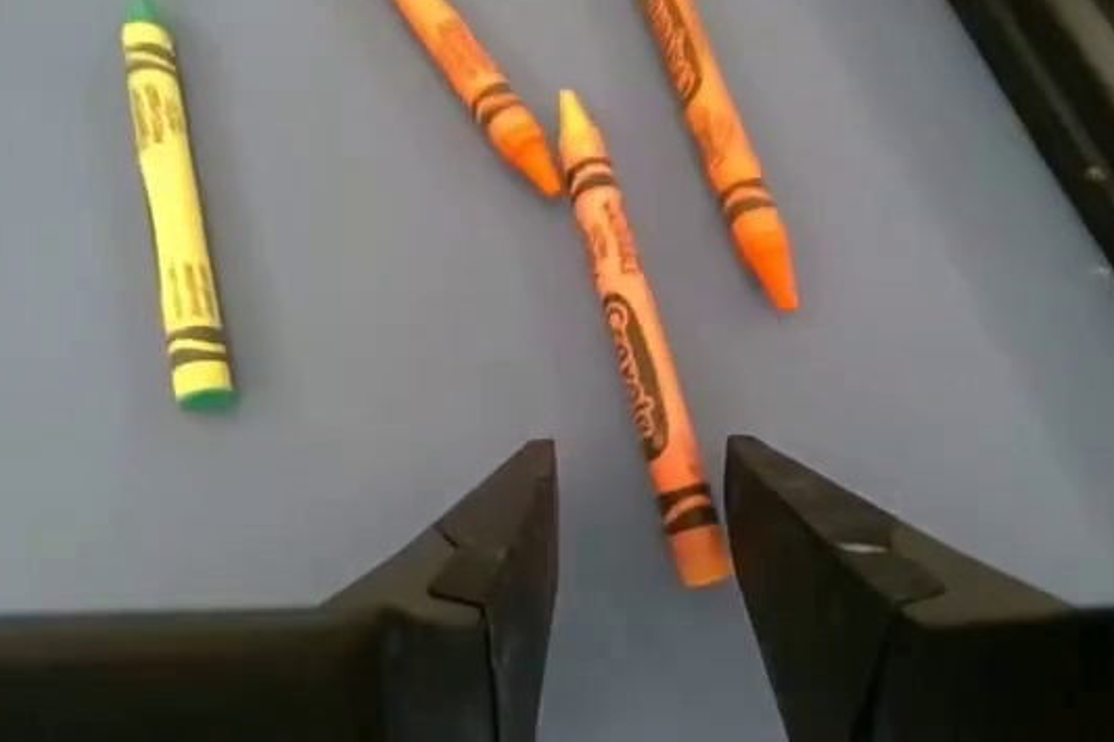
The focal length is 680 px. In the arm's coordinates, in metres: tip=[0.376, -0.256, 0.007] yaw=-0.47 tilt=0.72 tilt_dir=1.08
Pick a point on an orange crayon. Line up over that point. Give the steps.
Orange crayon: at (632, 358)
Going straight down, the gripper lands at: (636, 482)
Error right in the picture: about -0.001 m
Error up in the picture: about 0.021 m
Picture right, in the arm's axes = (cos(yaw), sin(yaw)) = (cos(-0.47), sin(-0.47)) = (0.892, -0.453)
Picture up, in the arm's axes = (-sin(yaw), cos(yaw)) = (0.453, 0.892)
Move = error right * picture right + error up * picture up = -0.001 * (0.892, -0.453) + 0.021 * (0.453, 0.892) = (0.009, 0.019) m
Goal = tip + move = (0.376, -0.256) + (0.009, 0.019) = (0.385, -0.237) m
Length of the move = sqrt(0.009^2 + 0.019^2) = 0.021 m
Lined up before the move (within 0.02 m)? 0.021 >= 0.02, so no
